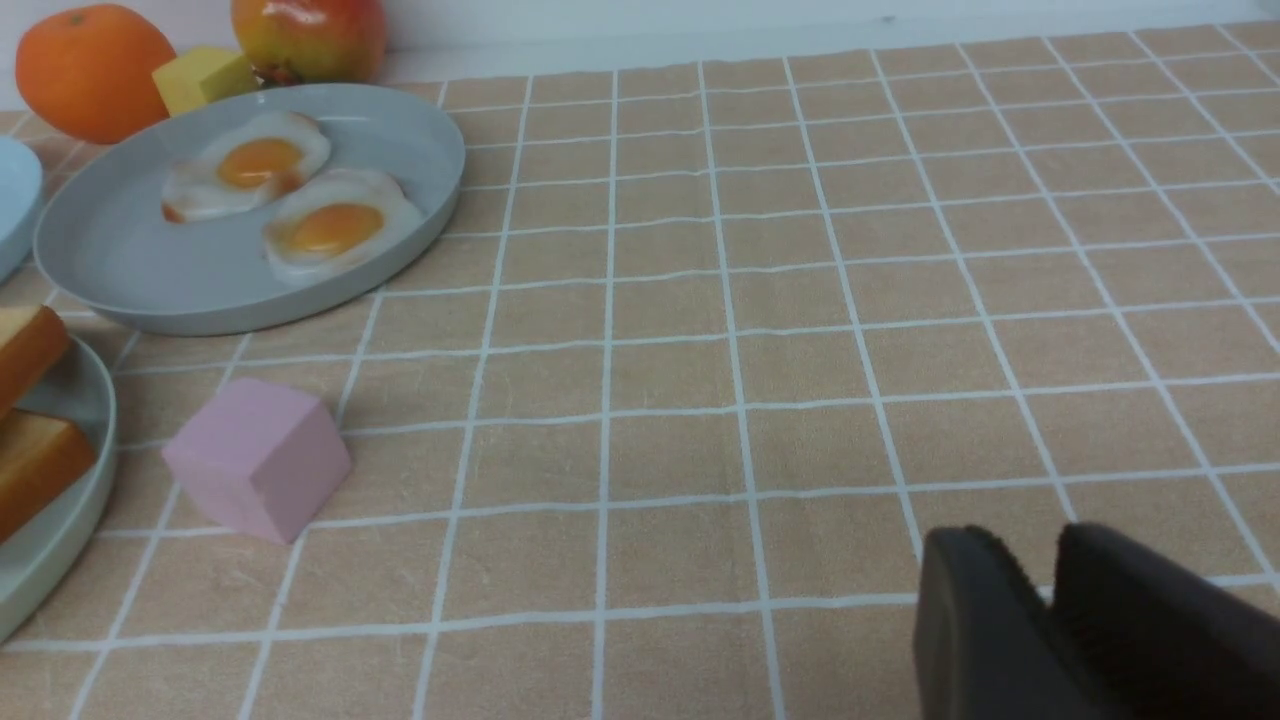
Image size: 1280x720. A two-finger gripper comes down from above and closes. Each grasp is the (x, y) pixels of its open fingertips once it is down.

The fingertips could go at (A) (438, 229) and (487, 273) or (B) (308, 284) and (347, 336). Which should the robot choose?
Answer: B

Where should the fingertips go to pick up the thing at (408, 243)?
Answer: [[344, 258], [484, 265]]

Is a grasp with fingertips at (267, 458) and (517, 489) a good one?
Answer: No

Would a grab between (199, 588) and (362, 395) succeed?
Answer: Yes

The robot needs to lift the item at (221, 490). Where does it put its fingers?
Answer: [[150, 479], [396, 480]]

